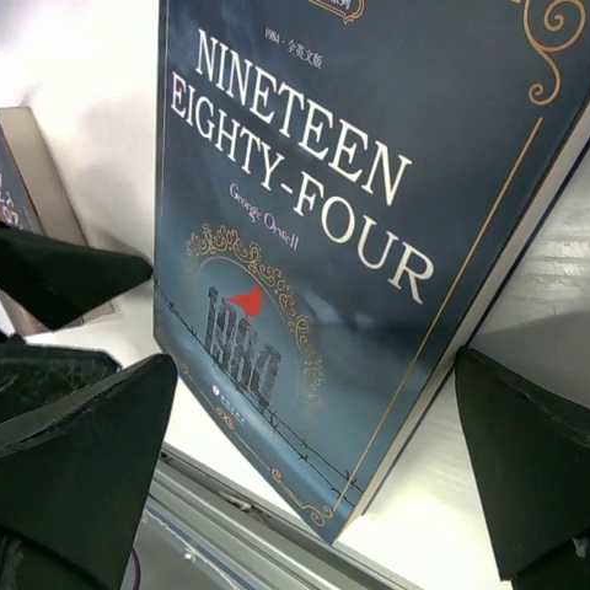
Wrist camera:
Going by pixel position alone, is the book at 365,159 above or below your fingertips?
above
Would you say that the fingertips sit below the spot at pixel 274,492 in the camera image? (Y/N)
N
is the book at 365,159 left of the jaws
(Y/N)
N
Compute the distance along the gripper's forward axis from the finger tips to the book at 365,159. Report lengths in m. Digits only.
0.020
